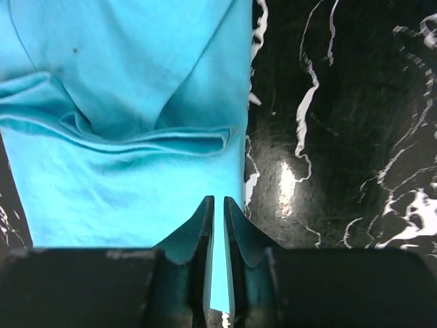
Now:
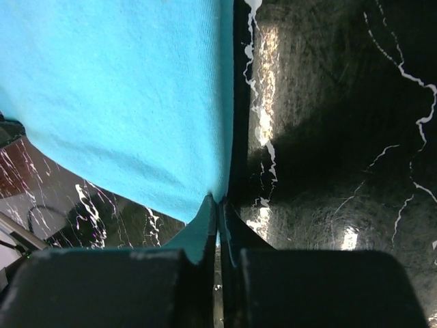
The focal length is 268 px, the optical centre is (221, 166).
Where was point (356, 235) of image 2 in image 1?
hidden
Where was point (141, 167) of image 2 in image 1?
hidden
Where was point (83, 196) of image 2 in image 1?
hidden
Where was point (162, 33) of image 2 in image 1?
hidden
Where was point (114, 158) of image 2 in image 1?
hidden
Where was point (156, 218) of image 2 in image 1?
hidden
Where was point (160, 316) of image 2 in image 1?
on the gripper
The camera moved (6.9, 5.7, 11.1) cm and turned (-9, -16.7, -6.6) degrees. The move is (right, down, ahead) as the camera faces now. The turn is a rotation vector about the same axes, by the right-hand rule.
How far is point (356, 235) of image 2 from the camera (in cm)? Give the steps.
Same point in image 1: hidden, so can't triangulate
Estimated depth ≈ 11.6 cm
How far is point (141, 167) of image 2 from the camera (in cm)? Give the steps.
Same point in image 1: hidden, so can't triangulate
Estimated depth ≈ 15.9 cm
